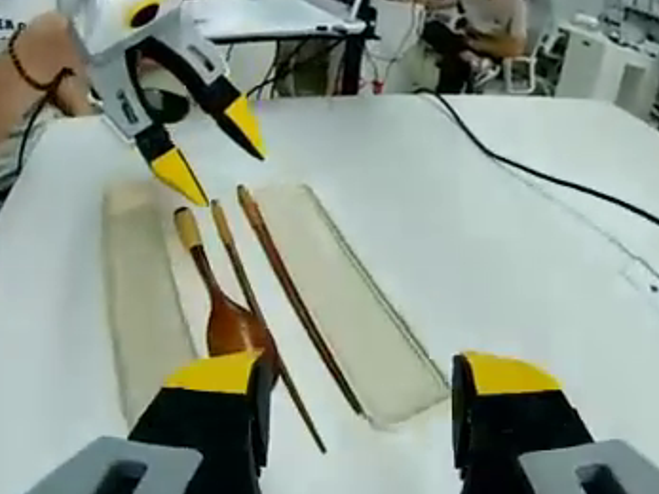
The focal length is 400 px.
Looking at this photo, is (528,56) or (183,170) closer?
(183,170)

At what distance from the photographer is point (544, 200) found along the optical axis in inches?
15.69

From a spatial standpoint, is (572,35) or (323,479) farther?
(572,35)

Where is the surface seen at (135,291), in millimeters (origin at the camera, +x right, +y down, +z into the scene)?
(-138, 36, 263)

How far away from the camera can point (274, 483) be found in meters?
0.178

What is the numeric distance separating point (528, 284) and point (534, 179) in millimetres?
194

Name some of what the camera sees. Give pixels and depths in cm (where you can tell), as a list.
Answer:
- spoon (223, 314): 25.6 cm
- long tray (369, 320): 26.7 cm
- black cable (580, 189)

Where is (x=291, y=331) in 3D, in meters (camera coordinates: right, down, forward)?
(-0.025, 0.055, 0.256)

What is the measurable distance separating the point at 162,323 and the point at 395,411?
0.155 metres

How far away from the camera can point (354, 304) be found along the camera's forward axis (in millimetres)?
277

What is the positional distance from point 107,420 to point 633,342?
14.36 inches

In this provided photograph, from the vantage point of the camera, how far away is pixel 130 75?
24.3 cm

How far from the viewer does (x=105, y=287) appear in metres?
0.261

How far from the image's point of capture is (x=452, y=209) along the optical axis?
373 millimetres

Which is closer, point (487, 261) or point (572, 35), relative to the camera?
point (487, 261)

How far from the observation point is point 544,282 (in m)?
0.301

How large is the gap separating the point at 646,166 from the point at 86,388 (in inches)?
30.02

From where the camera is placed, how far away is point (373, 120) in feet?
1.714
